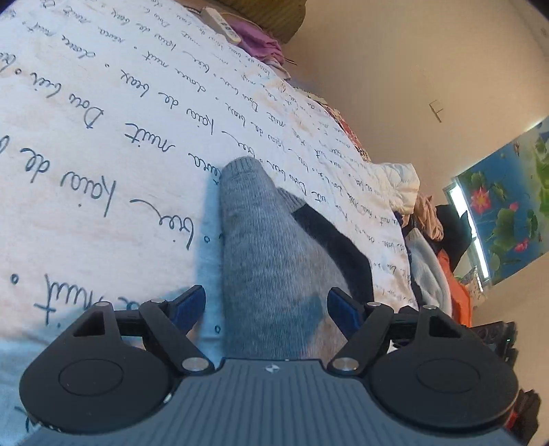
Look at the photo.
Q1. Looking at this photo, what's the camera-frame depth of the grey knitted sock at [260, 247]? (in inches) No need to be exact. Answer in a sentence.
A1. The grey knitted sock at [260, 247] appears at a camera distance of 6 in.

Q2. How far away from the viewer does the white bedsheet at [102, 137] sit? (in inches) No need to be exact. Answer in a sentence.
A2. Relative to the camera, the white bedsheet at [102, 137] sits at a depth of 5 in.

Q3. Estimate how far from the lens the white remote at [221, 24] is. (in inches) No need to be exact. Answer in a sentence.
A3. From the look of it, the white remote at [221, 24] is 22 in from the camera.

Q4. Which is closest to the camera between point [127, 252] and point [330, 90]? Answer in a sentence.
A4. Of point [127, 252] and point [330, 90], the one in front from the camera's view is point [127, 252].

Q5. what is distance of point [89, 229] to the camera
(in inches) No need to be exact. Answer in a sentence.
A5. Point [89, 229] appears at a camera distance of 4 in.

